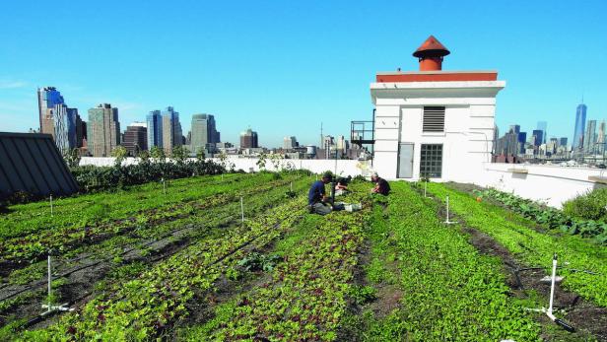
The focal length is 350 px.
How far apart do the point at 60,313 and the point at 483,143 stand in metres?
25.4

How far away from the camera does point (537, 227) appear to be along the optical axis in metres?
12.0

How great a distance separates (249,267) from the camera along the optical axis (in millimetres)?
7781

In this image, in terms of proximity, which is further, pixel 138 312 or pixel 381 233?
pixel 381 233

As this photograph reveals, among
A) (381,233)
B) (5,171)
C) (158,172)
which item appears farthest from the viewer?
(158,172)

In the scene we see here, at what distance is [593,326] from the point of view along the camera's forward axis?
505 centimetres

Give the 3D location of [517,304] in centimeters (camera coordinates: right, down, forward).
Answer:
(351, 218, 568)

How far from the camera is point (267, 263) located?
7883 millimetres

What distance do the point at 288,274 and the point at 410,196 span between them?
10842mm

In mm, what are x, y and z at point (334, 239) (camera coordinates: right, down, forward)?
(855, 1872, 9562)

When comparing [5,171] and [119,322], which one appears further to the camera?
[5,171]

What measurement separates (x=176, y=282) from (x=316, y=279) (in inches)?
109

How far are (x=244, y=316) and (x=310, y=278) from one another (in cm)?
181

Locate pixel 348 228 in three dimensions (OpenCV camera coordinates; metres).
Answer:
(1.39, 1.78, 10.80)

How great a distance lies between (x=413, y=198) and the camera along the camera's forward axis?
1592cm

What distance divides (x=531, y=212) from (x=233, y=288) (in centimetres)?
1214

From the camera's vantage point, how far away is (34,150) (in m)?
19.2

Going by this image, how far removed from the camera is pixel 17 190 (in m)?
16.9

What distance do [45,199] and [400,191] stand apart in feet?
60.0

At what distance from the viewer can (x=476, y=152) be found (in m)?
24.6

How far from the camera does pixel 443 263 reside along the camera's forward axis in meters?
7.45

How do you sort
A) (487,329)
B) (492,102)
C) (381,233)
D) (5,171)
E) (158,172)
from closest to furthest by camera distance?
(487,329) → (381,233) → (5,171) → (492,102) → (158,172)

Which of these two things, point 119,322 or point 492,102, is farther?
point 492,102
